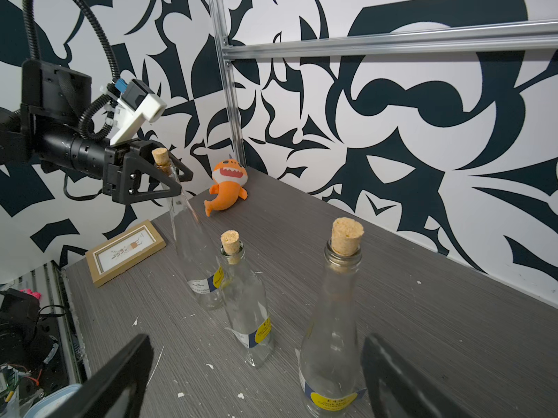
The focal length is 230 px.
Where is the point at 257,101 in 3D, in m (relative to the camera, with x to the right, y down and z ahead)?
(-0.079, -0.358, 0.833)

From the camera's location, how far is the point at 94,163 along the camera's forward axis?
0.305 metres

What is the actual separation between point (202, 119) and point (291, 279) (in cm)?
61.1

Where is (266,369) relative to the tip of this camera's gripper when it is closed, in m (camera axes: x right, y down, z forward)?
(-0.016, 0.214, 0.318)

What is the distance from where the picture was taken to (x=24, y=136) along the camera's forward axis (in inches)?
10.57

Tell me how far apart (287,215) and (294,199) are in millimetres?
87

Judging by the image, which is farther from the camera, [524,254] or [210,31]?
[210,31]

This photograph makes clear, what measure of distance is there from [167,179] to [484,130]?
1.821ft

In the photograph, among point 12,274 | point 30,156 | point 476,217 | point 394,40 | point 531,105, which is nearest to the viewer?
point 30,156

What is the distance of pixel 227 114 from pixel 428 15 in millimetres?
648

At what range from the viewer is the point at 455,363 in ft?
1.353

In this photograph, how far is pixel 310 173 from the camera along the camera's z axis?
0.805m

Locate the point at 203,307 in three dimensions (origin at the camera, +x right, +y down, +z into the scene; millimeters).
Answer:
(-168, 202, 500)

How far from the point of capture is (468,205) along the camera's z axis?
52.7cm

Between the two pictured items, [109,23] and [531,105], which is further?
[109,23]

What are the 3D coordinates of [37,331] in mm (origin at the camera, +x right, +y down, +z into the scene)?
(-463, 220, 411)

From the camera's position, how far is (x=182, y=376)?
40.8cm

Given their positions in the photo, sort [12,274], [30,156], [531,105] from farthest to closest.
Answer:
[12,274] > [531,105] > [30,156]

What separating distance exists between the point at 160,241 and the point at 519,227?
821mm

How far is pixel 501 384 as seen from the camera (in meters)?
0.388

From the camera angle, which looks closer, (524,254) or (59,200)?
(524,254)

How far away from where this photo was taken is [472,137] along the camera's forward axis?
47.6 centimetres

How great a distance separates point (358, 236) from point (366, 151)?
522mm

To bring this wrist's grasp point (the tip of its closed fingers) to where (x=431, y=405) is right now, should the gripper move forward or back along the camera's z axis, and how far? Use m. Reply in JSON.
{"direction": "back", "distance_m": 0.031}

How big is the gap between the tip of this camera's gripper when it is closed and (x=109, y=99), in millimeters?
349

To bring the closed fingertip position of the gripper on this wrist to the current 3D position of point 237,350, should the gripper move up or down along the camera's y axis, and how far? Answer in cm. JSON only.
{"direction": "down", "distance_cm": 20.0}

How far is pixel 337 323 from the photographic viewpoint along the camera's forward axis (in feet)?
0.736
